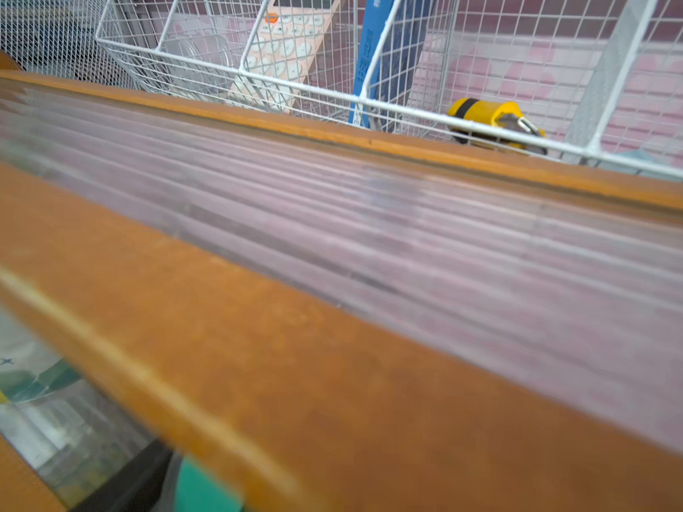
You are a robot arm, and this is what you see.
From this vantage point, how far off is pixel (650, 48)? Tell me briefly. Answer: Roughly 20.4 centimeters from the viewpoint.
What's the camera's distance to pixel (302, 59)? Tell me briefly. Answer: Around 26.0 centimeters.
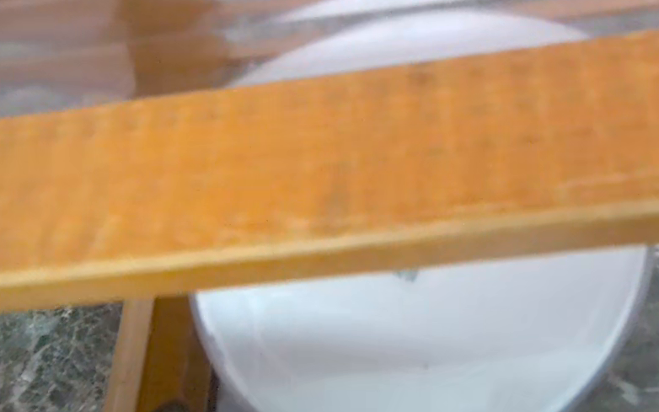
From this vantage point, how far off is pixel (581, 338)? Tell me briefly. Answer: Roughly 8.2 centimeters from the viewpoint.
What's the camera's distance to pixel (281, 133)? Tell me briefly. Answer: Around 6.2 centimeters.
